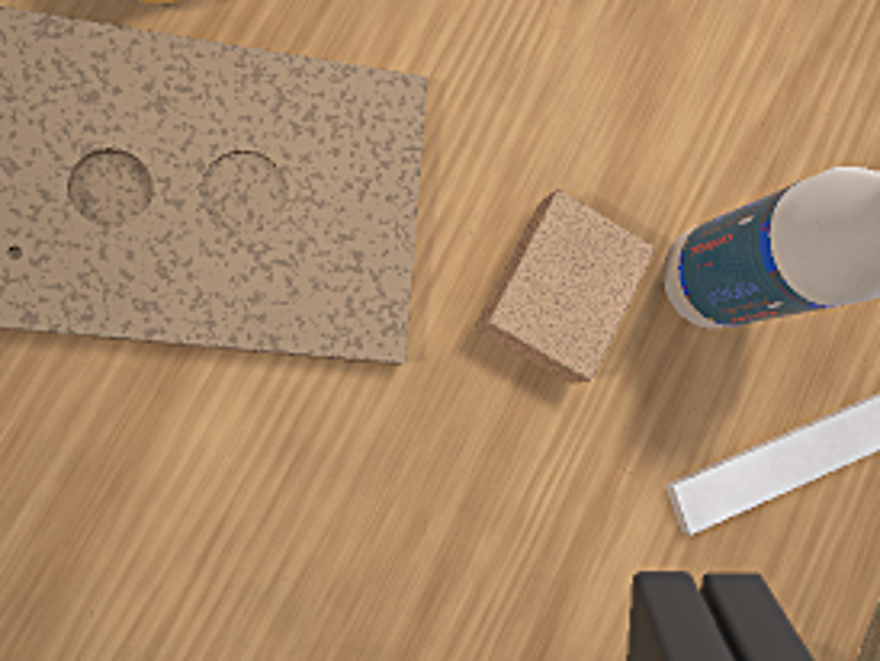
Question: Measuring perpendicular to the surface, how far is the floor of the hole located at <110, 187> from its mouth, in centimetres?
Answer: Approximately 0.7 cm

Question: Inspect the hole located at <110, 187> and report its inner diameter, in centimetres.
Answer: Approximately 3.2 cm

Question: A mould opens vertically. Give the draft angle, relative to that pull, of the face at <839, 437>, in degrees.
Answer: Approximately 89 deg

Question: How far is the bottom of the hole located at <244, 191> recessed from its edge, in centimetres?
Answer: Approximately 0.3 cm

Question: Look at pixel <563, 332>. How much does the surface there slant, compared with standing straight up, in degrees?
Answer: Approximately 90 deg

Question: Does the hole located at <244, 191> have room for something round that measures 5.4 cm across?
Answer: No

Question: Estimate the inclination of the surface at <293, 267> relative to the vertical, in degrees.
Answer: Approximately 90 deg

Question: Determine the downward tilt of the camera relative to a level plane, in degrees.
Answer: Approximately 76 deg

